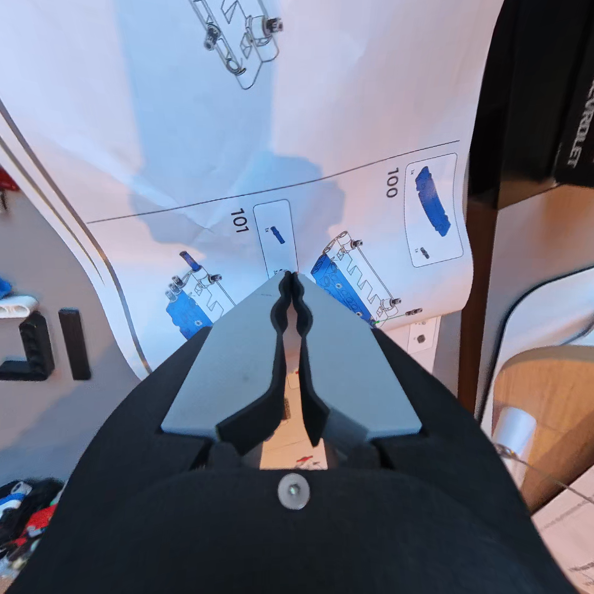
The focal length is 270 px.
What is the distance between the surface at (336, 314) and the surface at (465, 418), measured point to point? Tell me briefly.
Around 51 mm, point to point.

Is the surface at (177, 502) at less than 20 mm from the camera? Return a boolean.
false

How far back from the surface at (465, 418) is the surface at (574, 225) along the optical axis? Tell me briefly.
121 mm more distance.

